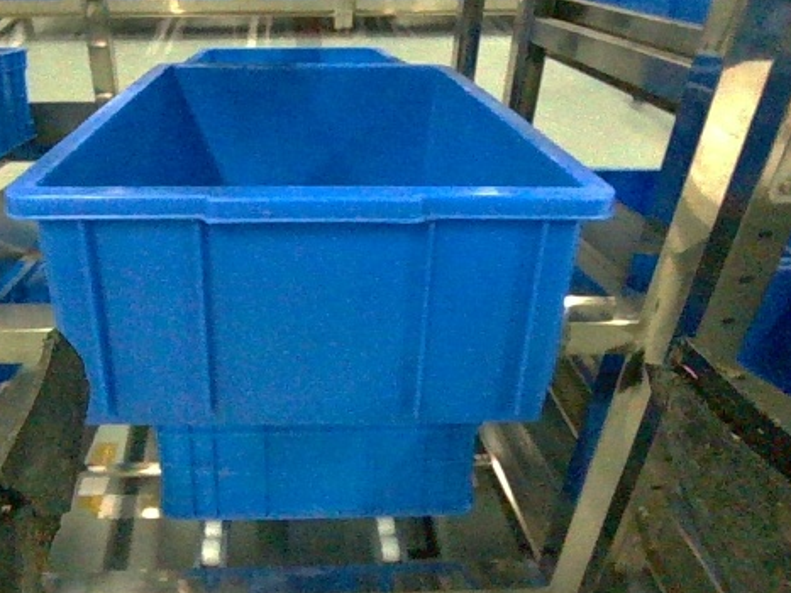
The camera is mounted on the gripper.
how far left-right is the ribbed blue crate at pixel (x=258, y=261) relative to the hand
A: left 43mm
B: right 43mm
A
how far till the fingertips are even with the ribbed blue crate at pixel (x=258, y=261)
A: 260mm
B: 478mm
A
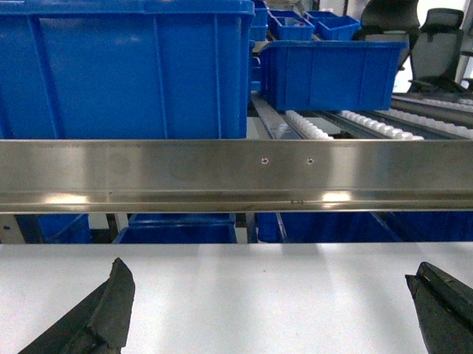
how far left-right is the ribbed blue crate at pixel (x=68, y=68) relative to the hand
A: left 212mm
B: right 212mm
A
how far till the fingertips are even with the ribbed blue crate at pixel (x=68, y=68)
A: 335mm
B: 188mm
A
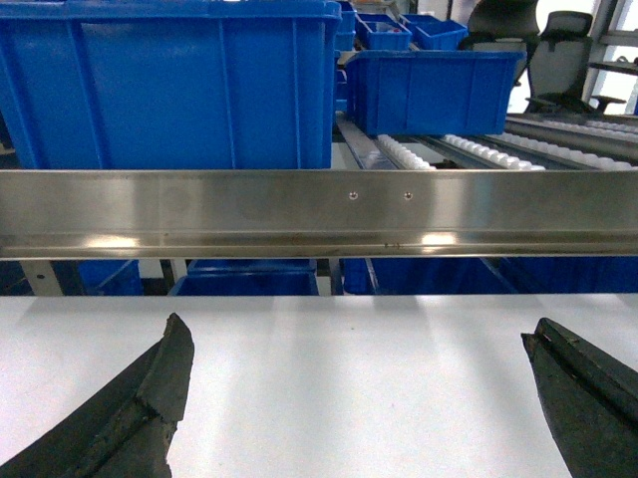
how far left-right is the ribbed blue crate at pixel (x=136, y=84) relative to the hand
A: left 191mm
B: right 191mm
A
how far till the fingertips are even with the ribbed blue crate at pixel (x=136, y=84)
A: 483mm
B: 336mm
B
